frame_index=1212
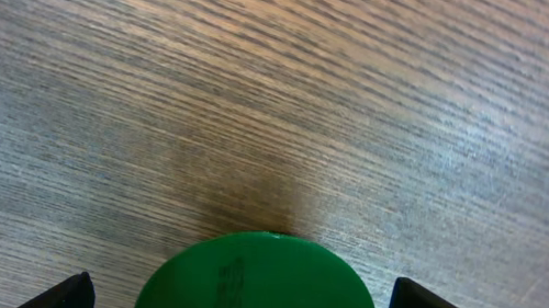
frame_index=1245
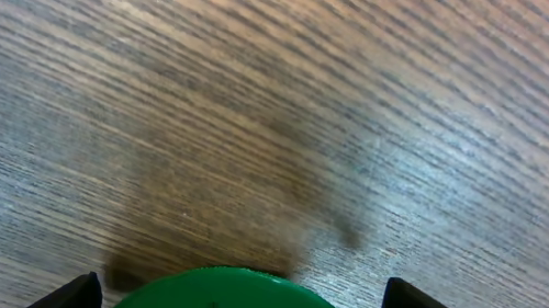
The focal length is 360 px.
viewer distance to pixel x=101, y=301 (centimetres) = 9.0
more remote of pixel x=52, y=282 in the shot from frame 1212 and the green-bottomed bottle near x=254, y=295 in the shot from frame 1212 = pixel x=52, y=282 in the shot from frame 1212
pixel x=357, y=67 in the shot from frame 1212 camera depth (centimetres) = 11.1
